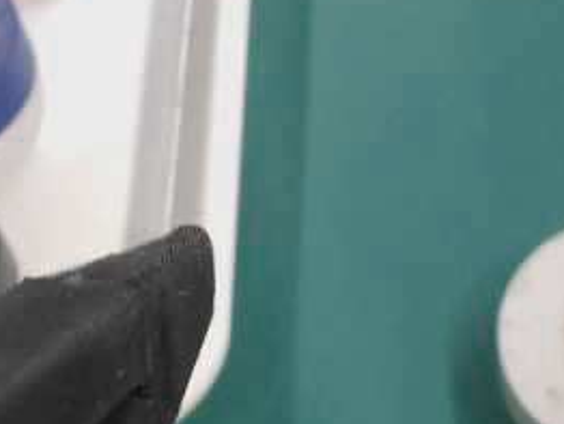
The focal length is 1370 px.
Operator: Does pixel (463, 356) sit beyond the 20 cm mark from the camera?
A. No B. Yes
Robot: B
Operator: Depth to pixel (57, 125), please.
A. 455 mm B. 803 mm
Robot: A
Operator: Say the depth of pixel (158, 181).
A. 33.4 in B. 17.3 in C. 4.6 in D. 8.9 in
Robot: B
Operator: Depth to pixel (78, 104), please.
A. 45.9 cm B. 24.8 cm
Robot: A
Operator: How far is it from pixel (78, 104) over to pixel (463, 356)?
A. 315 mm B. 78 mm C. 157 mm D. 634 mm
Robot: C
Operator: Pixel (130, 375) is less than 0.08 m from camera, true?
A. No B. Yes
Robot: A
